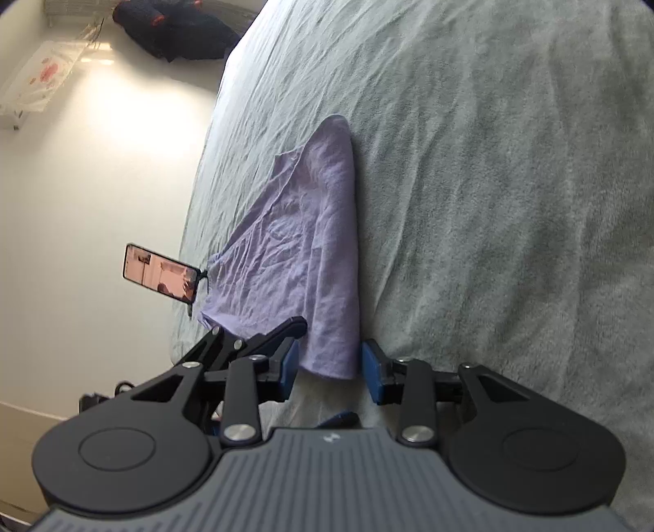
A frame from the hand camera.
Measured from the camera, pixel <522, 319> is 8.3 centimeters away.
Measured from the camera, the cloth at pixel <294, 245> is 23.4 centimeters away.
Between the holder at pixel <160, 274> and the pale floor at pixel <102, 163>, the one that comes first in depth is the holder.
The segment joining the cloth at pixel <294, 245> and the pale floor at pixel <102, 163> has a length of 213.0 centimeters.
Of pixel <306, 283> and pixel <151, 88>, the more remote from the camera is pixel <151, 88>.
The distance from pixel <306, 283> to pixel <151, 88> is 257.4 centimeters.
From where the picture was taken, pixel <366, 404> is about 14.0 centimeters away.
